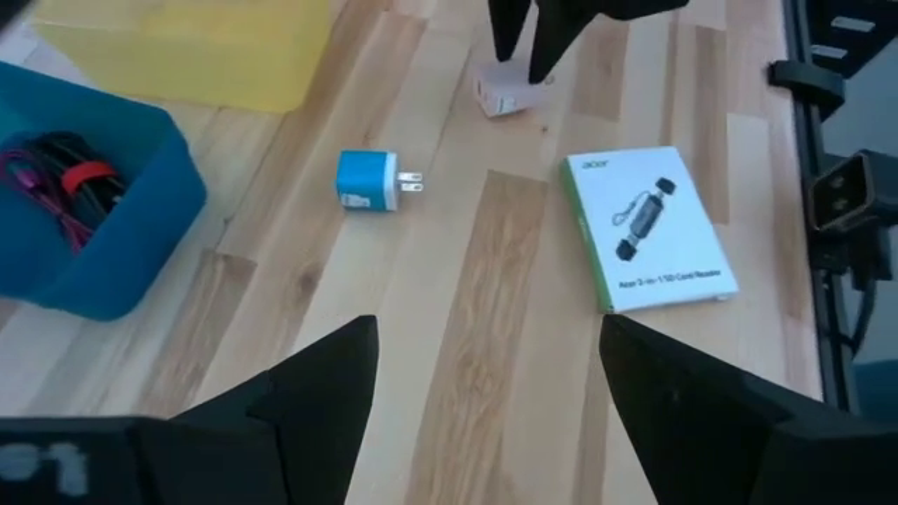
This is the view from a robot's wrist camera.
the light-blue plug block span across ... 1.5 in.
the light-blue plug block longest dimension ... 2.3 in.
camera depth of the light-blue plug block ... 11.6 in.
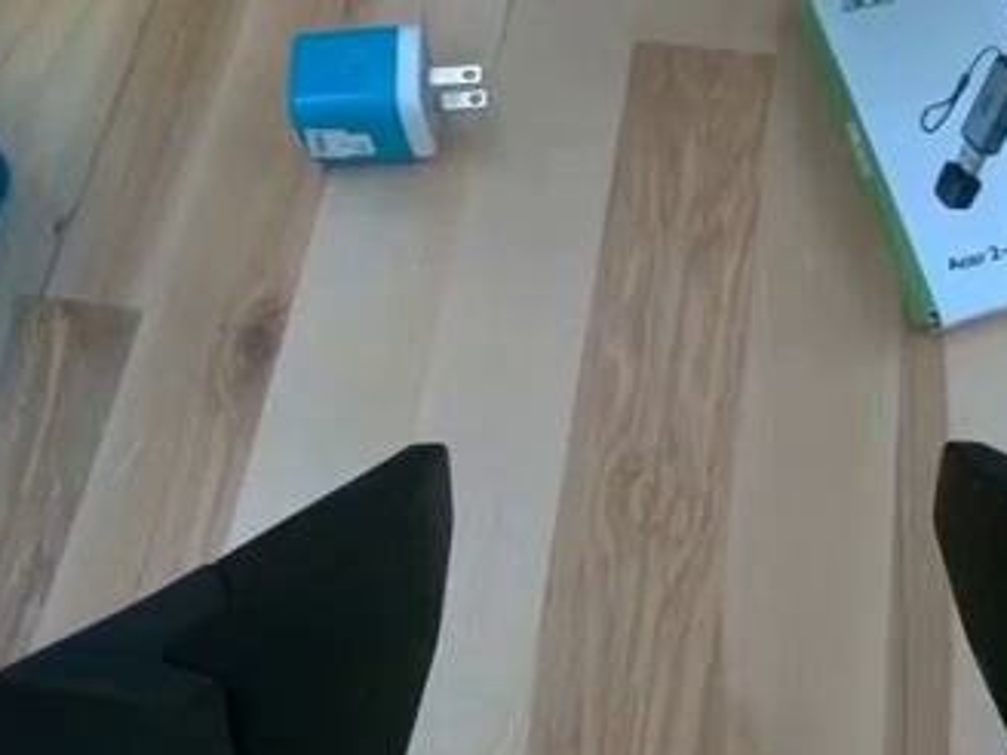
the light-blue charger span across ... 1.5 in.
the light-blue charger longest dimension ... 2.3 in.
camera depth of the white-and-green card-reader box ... 11.8 in.
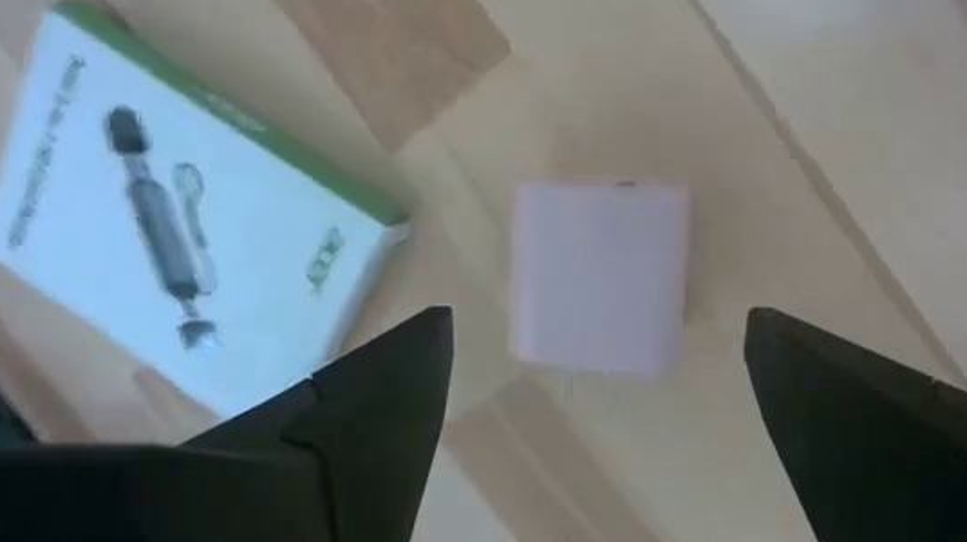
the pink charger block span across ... 1.6 in.
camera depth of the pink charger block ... 5.4 in.
